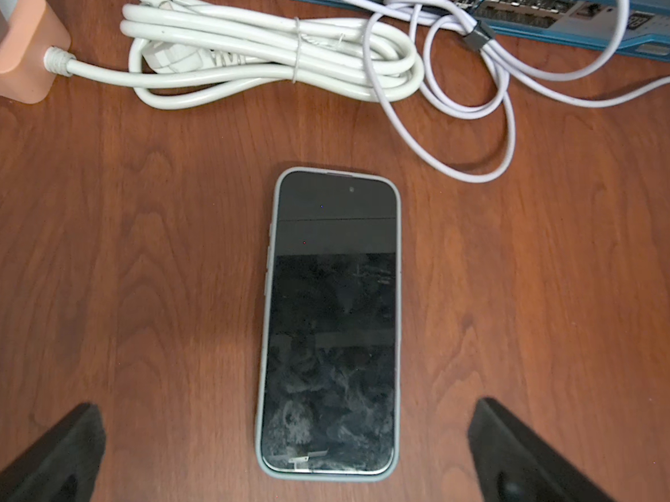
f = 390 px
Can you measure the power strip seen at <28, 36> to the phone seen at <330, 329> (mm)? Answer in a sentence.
The direct distance between the power strip seen at <28, 36> and the phone seen at <330, 329> works out to 211 mm.

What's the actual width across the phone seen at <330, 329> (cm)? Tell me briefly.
The phone seen at <330, 329> is approximately 7.4 cm in width.

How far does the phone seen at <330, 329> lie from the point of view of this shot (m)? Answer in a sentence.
Measured from the camera, the phone seen at <330, 329> is 0.206 m away.

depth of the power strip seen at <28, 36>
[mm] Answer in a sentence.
From where the picture was taken, the power strip seen at <28, 36> is about 198 mm away.

